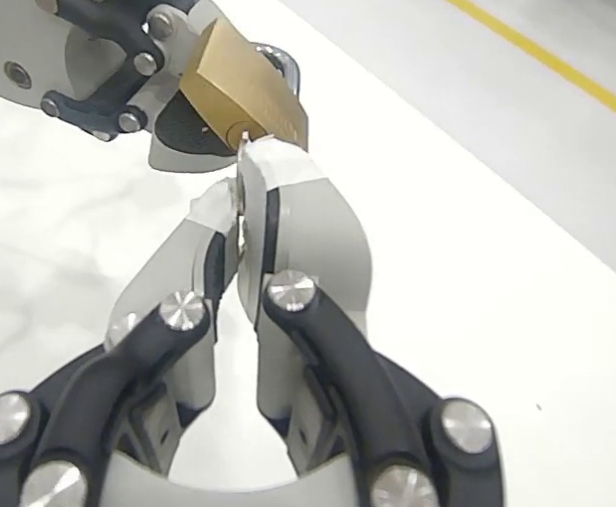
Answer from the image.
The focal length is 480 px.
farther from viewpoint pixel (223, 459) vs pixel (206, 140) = pixel (223, 459)
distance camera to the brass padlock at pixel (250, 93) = 0.154 metres
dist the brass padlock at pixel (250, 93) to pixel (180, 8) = 0.036 metres
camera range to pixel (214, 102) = 0.147 metres
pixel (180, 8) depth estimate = 0.135 metres
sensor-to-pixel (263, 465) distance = 0.295 metres
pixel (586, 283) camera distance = 0.425 metres
